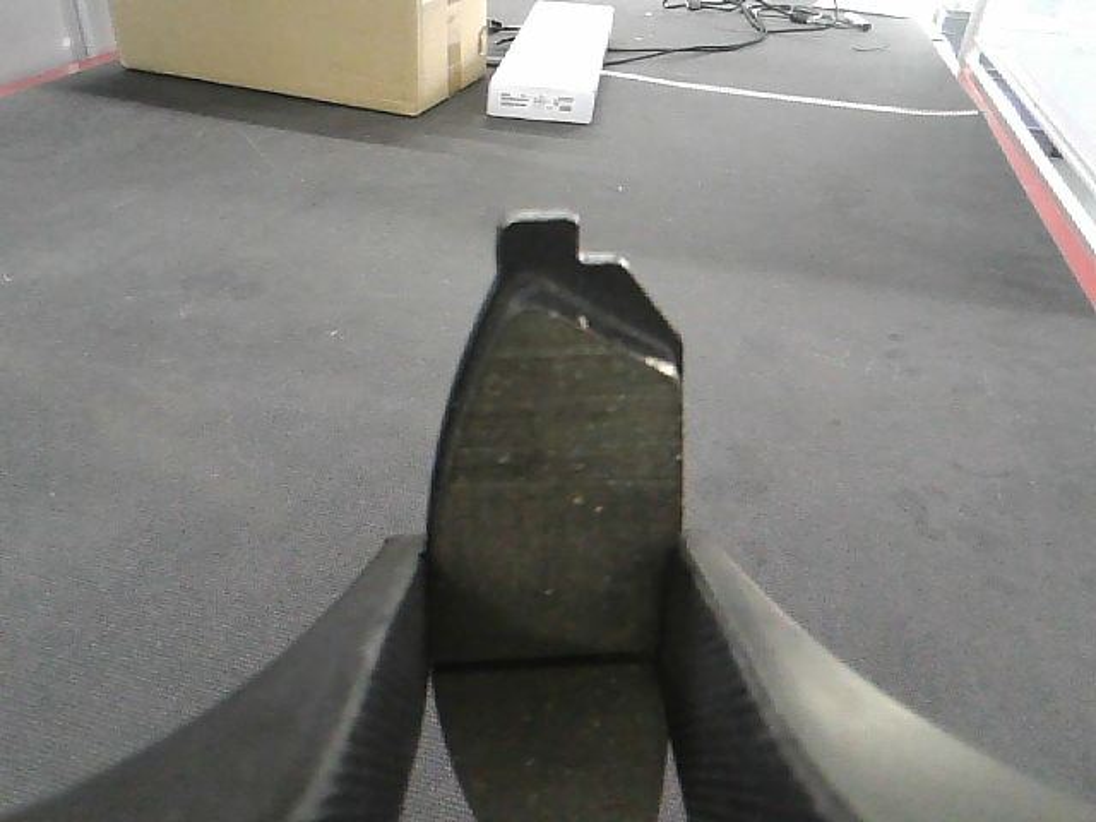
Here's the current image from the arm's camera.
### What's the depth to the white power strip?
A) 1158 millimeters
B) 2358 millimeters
A) 1158 millimeters

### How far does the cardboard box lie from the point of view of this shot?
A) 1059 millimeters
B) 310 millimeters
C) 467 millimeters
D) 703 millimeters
A) 1059 millimeters

